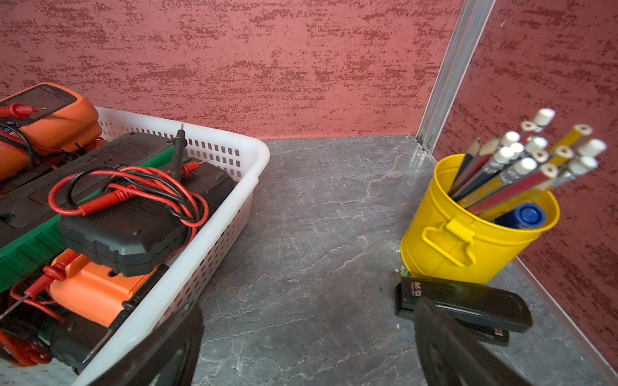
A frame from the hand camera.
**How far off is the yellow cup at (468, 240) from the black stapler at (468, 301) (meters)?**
0.06

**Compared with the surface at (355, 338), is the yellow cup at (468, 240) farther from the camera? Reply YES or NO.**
NO

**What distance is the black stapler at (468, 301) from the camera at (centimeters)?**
19

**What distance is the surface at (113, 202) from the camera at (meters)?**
0.15

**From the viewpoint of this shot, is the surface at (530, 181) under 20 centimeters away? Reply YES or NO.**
YES

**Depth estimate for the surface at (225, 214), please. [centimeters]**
18

